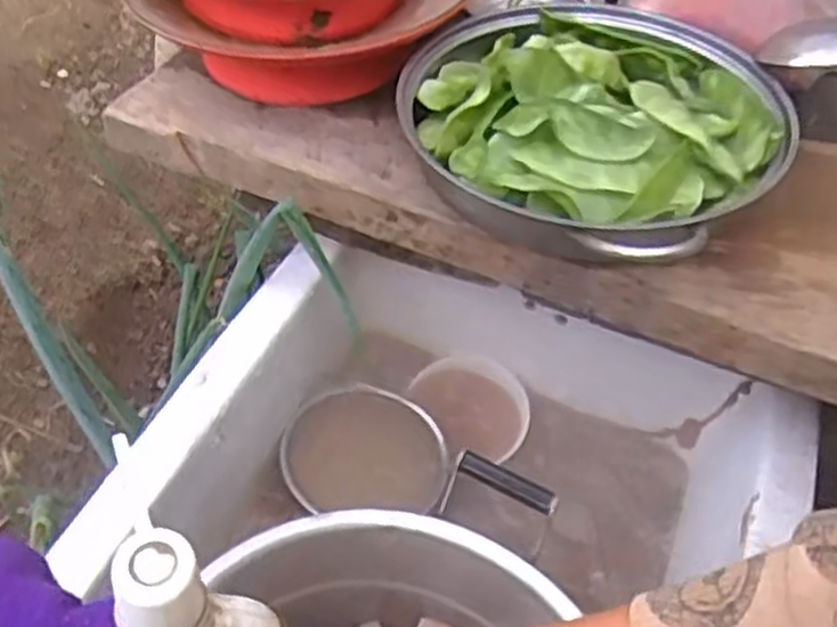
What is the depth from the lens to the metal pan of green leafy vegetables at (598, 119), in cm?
61.9
